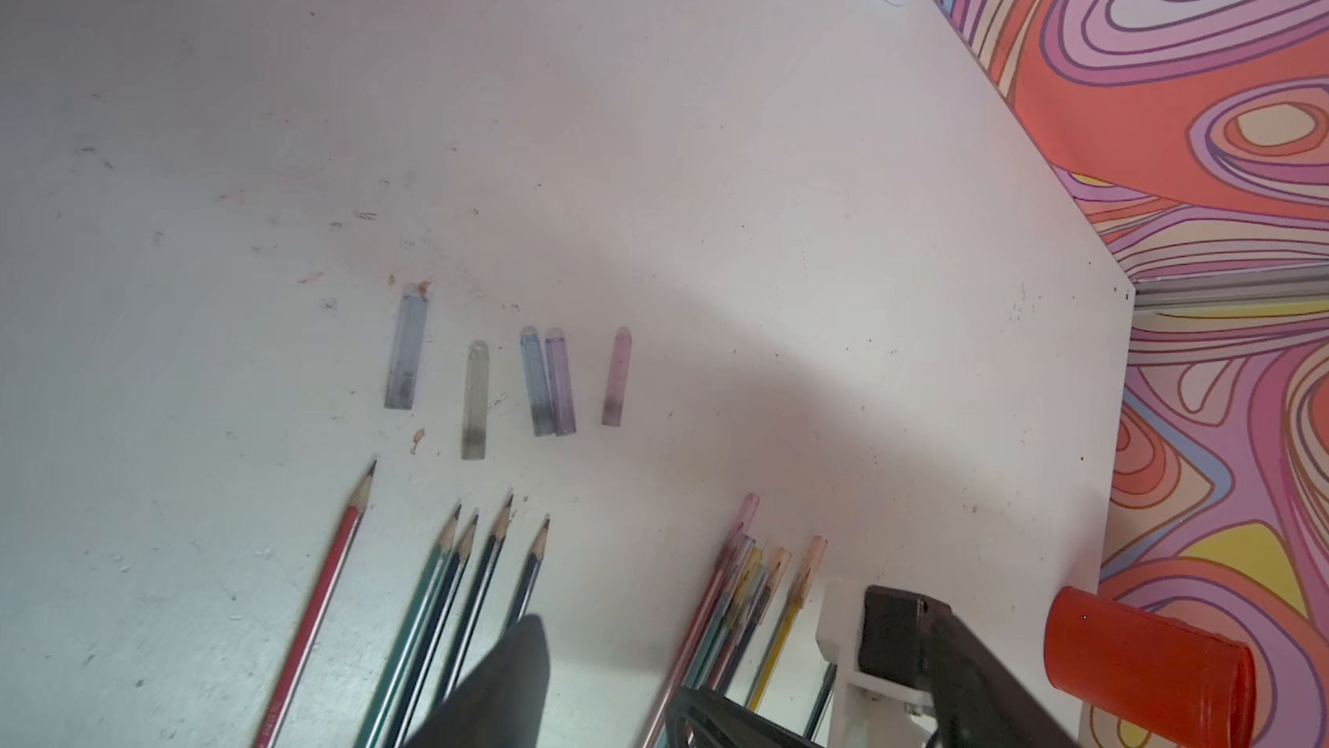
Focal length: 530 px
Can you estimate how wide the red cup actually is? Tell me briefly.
103 mm wide.
